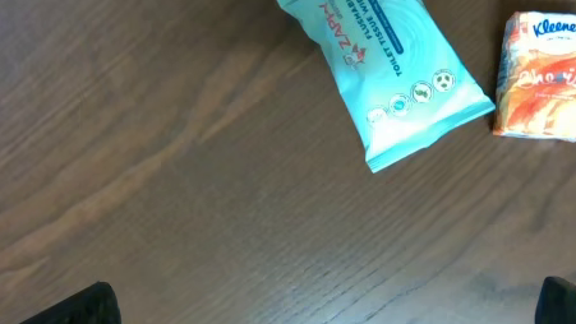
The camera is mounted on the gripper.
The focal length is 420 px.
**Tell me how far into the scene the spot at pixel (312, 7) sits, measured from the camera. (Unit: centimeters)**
The spot at pixel (312, 7) sits about 26 cm away.

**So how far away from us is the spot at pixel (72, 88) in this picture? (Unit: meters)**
Approximately 0.31 m.

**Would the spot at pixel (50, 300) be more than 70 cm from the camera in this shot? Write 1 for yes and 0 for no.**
0

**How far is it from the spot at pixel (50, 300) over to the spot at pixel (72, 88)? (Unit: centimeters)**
15 cm

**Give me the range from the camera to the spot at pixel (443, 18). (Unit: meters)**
Its depth is about 0.27 m.

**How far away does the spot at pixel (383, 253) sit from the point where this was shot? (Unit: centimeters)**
Roughly 27 cm from the viewpoint.

